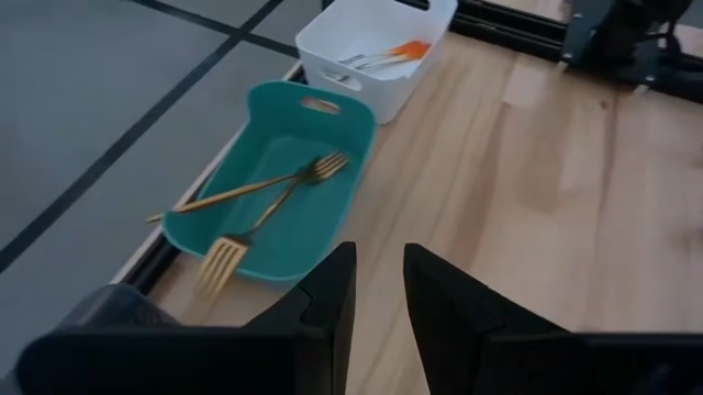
gripper needs to line up with the gold fork at x=231, y=247. which way should it move sideways, left or right? Left
Relative to the photo, should the tan-handled utensil at x=319, y=164 be pushed down or up so it arrives at the gold fork at x=231, y=247? Down
right or left: which way should the tan-handled utensil at x=319, y=164 be moved, in this photo, to come into line with the gripper? Right
To get the tan-handled utensil at x=319, y=164 over to the gold fork at x=231, y=247, would it have to move closer to the camera or farther from the camera? Closer
